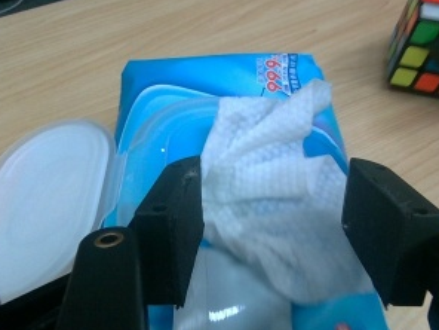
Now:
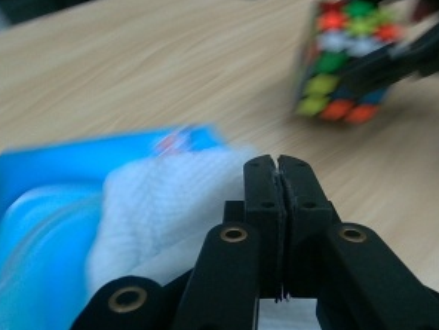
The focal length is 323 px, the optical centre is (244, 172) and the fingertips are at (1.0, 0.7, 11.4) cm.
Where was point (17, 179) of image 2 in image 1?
[143, 77]
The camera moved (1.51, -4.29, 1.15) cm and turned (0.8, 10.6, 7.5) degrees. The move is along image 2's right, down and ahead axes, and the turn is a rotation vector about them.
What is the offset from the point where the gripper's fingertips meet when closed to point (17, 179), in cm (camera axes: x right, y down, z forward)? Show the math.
Match in image 1: (143, 77)
Lens distortion: small
With the camera's turn undone = (143, 77) rotated by (-0.8, -10.6, -7.5) degrees = (61, 93)
Shift in y = 93 - 179 = -86 px
Pixels from centre = 93 - 172 = -79 px
Depth = (focal length · move down - pixels from centre · move ahead) / shift = (323 · (-4.29) - (-79) · 1.15) / (-86) = (-1385.67 - (-90.85)) / (-86) = -1294.82 / (-86) = 15.1 cm
Right of the camera ≈ -10.8 cm
Down from the camera ≈ 0.3 cm
Offset = (right, down, depth) - fingertips = (-10.8, 0.3, 15.1) - (1.0, 0.7, 11.4) = (-11.8, -0.4, 3.7) cm
Would the fingertips close on that exact spot? no
